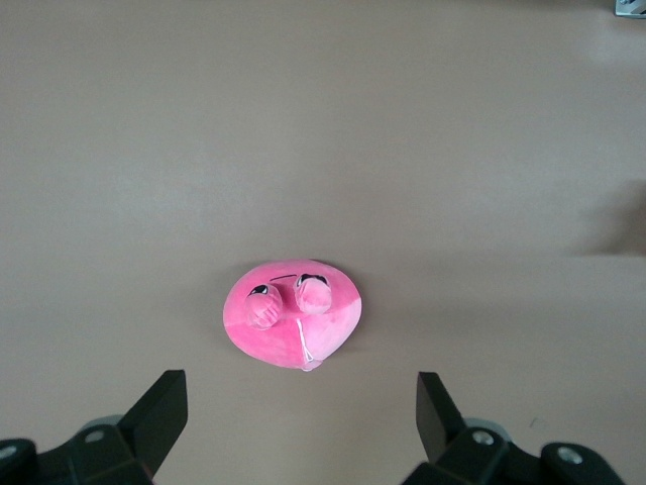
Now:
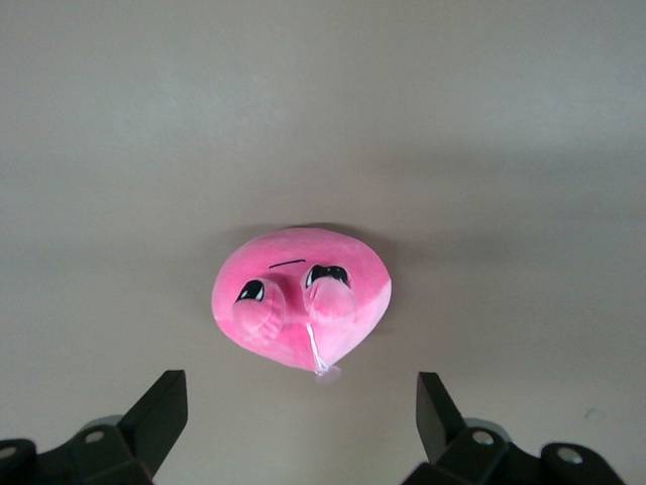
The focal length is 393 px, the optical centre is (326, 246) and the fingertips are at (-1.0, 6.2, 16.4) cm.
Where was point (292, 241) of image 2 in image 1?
[286, 264]
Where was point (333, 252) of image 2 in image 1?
[317, 270]
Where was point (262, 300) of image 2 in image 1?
[267, 294]
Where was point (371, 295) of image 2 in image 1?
[346, 303]
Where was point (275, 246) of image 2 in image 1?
[274, 266]
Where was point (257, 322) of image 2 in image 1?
[263, 306]
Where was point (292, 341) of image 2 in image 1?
[285, 334]
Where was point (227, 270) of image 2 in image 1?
[236, 287]
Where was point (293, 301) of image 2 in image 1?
[287, 302]
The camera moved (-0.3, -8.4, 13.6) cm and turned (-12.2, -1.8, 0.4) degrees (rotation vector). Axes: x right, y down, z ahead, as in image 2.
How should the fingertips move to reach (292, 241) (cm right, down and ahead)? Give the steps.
Match in image 1: (286, 264)
Lens distortion: small
Without the rotation = (286, 264) rotated by (12.2, 1.8, -0.4) degrees = (298, 180)
Disparity in y = 180 − 241 = -61 px
Pixels from centre = 180 − 246 = -66 px
Depth = (focal length × move down − pixels from centre × move ahead) / disparity = (393 × (-8.4) − (-66) × 13.6) / (-61) = (-3301.2 − (-897.6)) / (-61) = -2403.6 / (-61) = 39.4 cm
Right of the camera = (x − centre x) × depth / focal length = (292 − 326) × 39.4 / 393 = -3.4 cm
Down from the camera = (y − centre y) × depth / focal length = (241 − 246) × 39.4 / 393 = -0.5 cm
From the fingertips = (right, down, depth) − fingertips = (-3.4, -0.5, 39.4) − (-1.0, 6.2, 16.4) = (-2.4, -6.7, 23.0) cm
If I closed now, would that point be between the fingertips? no
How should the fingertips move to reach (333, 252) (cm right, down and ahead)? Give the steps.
Match in image 1: (317, 270)
Lens distortion: small
Without the rotation = (317, 270) rotated by (12.2, 1.8, -0.4) degrees = (329, 186)
Disparity in y = 186 − 252 = -66 px
Pixels from centre = 186 − 246 = -60 px
Depth = (focal length × move down − pixels from centre × move ahead) / disparity = (393 × (-8.4) − (-60) × 13.6) / (-66) = (-3301.2 − (-816)) / (-66) = -2485.2 / (-66) = 37.7 cm
Right of the camera = (x − centre x) × depth / focal length = (333 − 326) × 37.7 / 393 = 0.7 cm
Down from the camera = (y − centre y) × depth / focal length = (252 − 246) × 37.7 / 393 = 0.6 cm
From the fingertips = (right, down, depth) − fingertips = (0.7, 0.6, 37.7) − (-1.0, 6.2, 16.4) = (1.7, -5.6, 21.3) cm
If I closed now, would that point be between the fingertips? no
